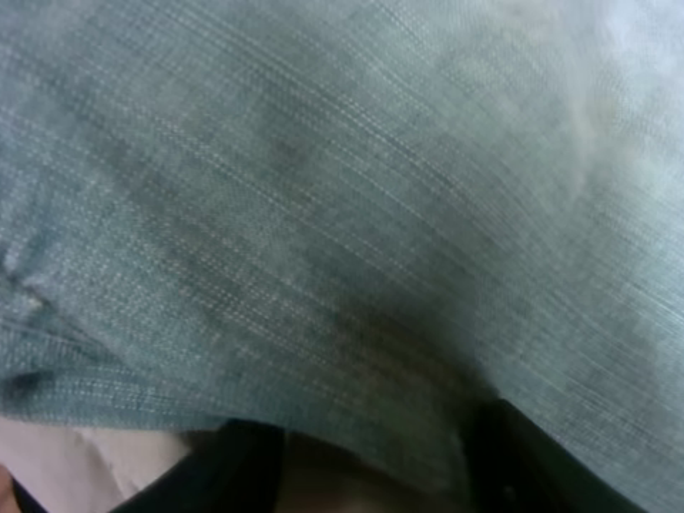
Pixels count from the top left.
Prompt: Tell me how far into the scene the spot at [352, 288] sits, measured from the camera. In centimetres, please. Round it.
Response: 9 cm.

Prompt: Quick sanity check: the jeans seen at [398, 200] more than 14 cm out from the camera?
Response: No.

Prompt: The spot at [294, 458] is how far from the camera in centimetres? Round it.
Response: 10 cm.

